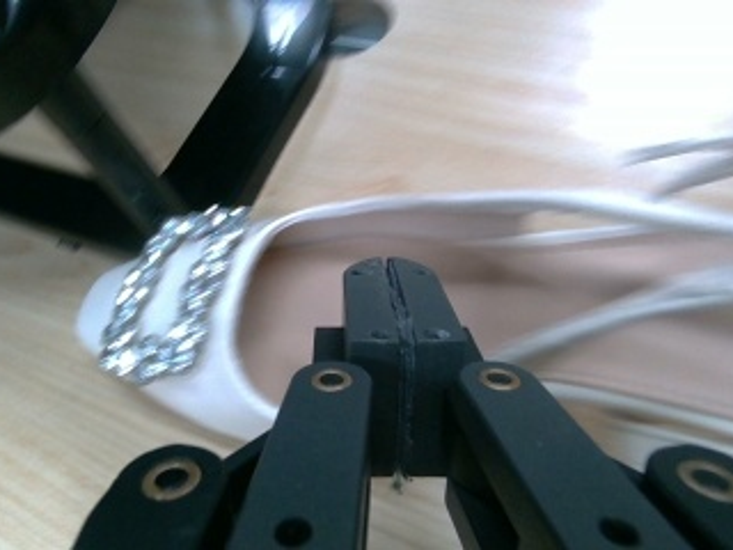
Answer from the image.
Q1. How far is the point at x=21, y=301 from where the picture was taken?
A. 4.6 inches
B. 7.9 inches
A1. B.

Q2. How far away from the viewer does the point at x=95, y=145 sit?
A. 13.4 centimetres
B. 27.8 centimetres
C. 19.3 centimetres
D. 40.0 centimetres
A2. A.

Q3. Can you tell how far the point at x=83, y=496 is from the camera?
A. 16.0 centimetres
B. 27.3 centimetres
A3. A.

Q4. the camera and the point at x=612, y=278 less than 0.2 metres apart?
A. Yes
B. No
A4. A.

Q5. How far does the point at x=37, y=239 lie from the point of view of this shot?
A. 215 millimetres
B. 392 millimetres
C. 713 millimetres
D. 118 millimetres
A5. A.

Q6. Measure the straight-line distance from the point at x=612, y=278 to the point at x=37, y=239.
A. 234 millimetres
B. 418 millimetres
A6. A.

